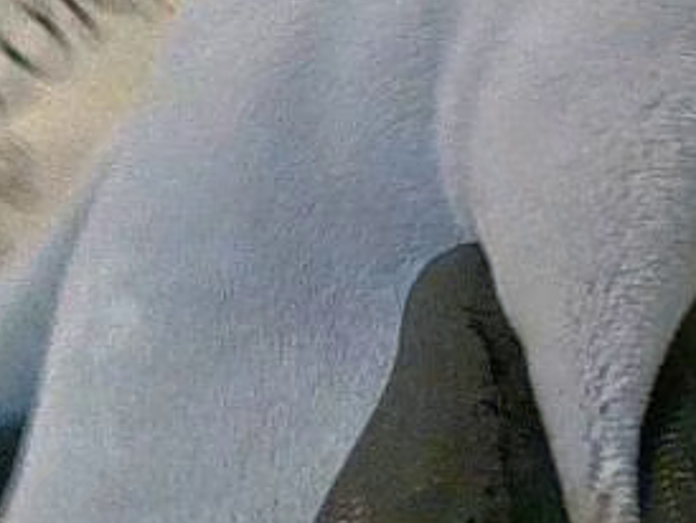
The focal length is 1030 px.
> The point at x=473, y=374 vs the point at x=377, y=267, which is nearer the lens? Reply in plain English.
That's the point at x=473, y=374.
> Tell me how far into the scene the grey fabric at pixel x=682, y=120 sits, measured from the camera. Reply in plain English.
Estimated at 6.6 cm.
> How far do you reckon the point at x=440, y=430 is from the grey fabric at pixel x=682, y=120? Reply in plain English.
roughly 2.6 cm
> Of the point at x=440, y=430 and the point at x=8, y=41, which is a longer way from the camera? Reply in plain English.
The point at x=8, y=41 is the more distant one.
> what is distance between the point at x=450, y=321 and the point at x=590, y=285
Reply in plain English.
1.0 cm or so.
